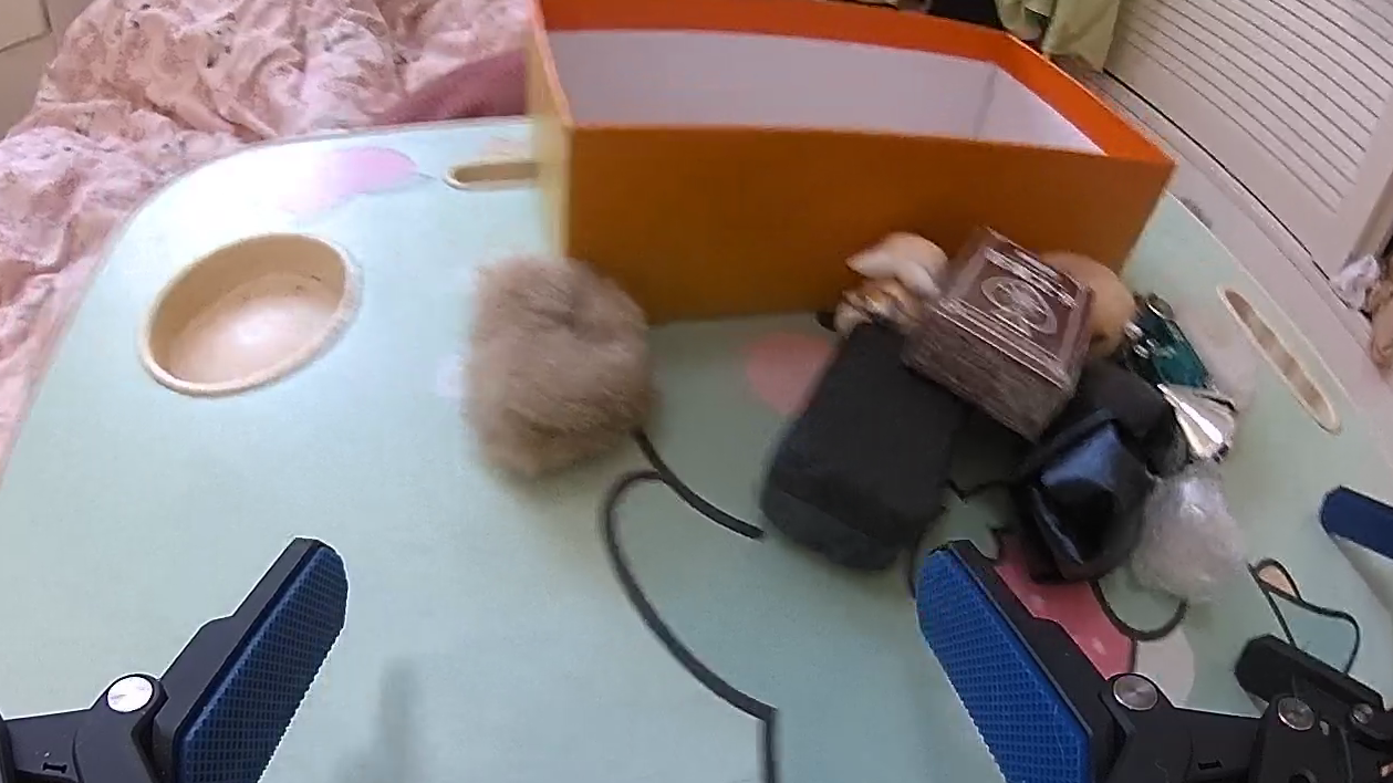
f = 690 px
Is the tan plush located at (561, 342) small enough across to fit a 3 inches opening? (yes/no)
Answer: Yes.
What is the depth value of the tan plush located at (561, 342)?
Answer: 15.5 centimetres.
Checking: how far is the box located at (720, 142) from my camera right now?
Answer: 15.9 centimetres.
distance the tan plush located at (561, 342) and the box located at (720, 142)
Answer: 6.1 centimetres.
